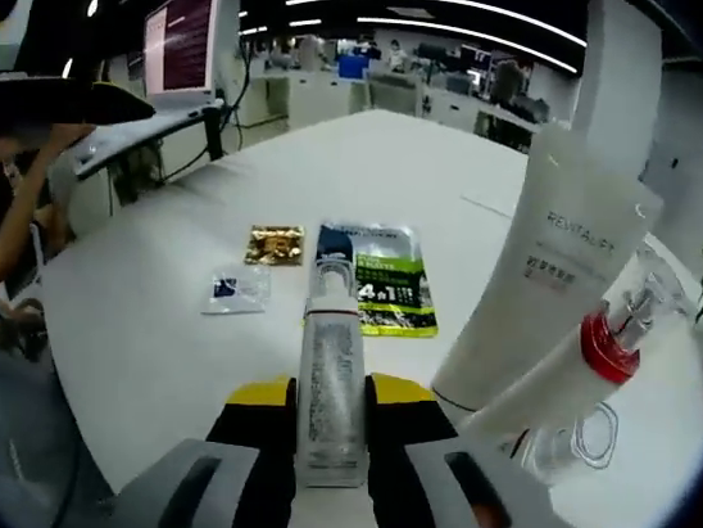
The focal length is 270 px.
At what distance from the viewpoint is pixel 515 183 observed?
1.770 feet

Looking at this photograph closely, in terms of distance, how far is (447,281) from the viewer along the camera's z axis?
0.281 meters

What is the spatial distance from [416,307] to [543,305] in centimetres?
16.2

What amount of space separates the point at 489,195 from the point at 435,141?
315mm

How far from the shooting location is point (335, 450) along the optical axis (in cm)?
8.3

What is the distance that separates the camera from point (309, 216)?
13.78 inches

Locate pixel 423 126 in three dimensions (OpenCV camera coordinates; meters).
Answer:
(0.256, -0.468, 0.828)

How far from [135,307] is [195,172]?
0.333 meters

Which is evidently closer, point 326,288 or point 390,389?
point 390,389

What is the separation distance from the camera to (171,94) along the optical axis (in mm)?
374

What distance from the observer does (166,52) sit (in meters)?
0.322

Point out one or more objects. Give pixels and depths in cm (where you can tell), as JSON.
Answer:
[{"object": "white table", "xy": [145, 321], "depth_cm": 20.3}, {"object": "green sachet", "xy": [389, 285], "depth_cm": 26.6}, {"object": "white tube", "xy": [331, 392], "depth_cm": 9.9}, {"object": "gold packet", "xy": [275, 246], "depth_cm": 29.8}, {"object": "tall tube", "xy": [556, 283], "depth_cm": 8.2}, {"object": "clear packet", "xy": [235, 289]}]

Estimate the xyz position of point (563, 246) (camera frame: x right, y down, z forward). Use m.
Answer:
(0.076, -0.006, 0.075)

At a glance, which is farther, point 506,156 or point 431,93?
point 431,93

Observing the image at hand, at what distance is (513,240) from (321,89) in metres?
2.734

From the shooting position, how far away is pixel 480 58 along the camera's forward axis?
3.358 m

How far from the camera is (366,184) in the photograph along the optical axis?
432 mm

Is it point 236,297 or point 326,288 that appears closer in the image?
point 326,288
